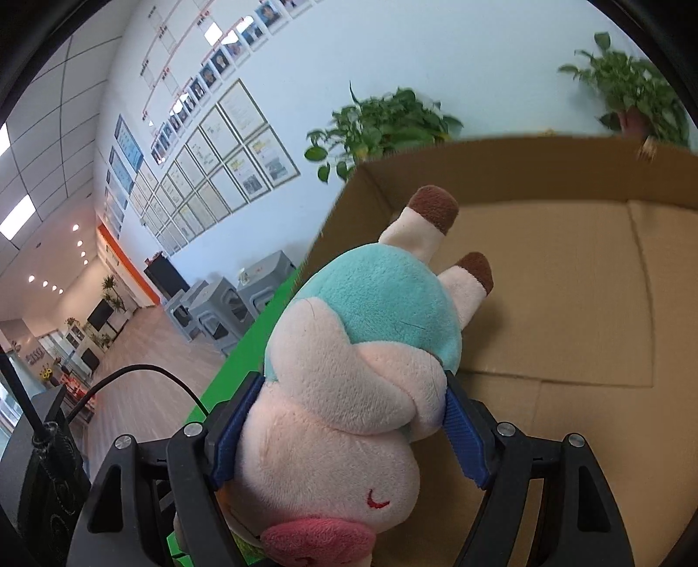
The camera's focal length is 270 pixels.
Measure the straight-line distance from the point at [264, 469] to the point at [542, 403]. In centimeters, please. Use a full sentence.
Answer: Going straight from the point at [264, 469] to the point at [542, 403] covers 23.6 cm.
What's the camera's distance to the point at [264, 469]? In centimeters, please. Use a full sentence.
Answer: From the lens, the point at [264, 469] is about 6.8 cm away.
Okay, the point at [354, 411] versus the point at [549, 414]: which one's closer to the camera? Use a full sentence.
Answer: Checking the point at [354, 411] against the point at [549, 414], the one with less depth is the point at [354, 411].
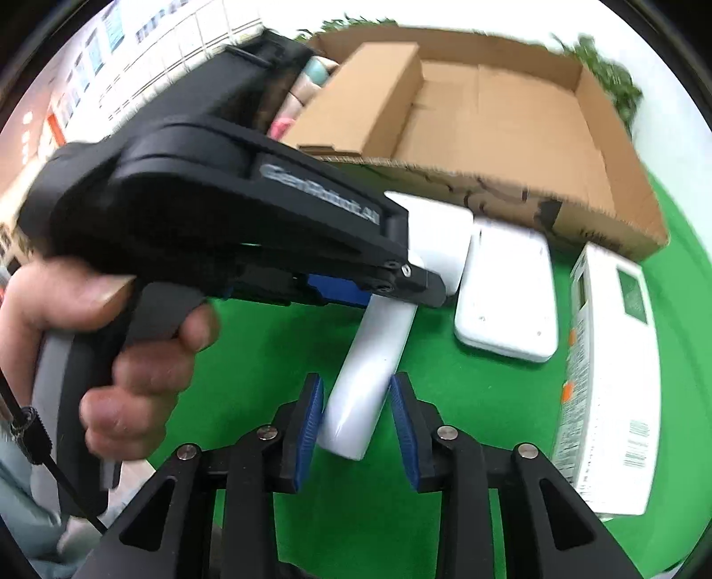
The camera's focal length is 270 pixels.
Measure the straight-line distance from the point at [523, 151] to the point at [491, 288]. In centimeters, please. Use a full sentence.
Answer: Going straight from the point at [523, 151] to the point at [491, 288] covers 19.9 cm.
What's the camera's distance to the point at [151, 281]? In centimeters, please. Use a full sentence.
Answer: From the lens, the point at [151, 281] is about 6.4 cm away.
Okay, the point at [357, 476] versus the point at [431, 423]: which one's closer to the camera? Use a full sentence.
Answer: Checking the point at [357, 476] against the point at [431, 423], the one with less depth is the point at [431, 423].
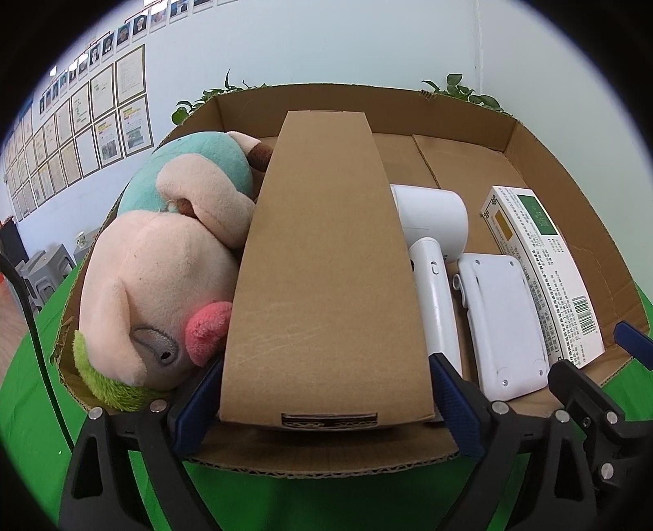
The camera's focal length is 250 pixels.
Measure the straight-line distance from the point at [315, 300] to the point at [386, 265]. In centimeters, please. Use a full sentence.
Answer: Going straight from the point at [315, 300] to the point at [386, 265] covers 3.7 cm.
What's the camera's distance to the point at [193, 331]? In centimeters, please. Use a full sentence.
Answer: From the lens, the point at [193, 331] is about 9.4 cm away.
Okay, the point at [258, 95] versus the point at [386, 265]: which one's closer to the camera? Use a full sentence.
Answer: Checking the point at [258, 95] against the point at [386, 265], the one with less depth is the point at [386, 265].
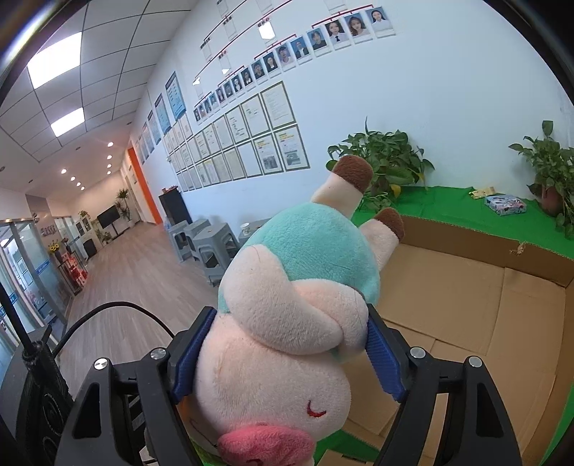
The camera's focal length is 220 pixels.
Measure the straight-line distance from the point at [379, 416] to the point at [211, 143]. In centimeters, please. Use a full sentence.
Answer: Going straight from the point at [379, 416] to the point at [211, 143] covers 281.7 cm.
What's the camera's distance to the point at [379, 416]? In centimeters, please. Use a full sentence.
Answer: From the lens, the point at [379, 416] is about 32.2 cm away.
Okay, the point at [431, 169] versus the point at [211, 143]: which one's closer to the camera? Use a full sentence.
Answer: Checking the point at [431, 169] against the point at [211, 143], the one with less depth is the point at [431, 169].
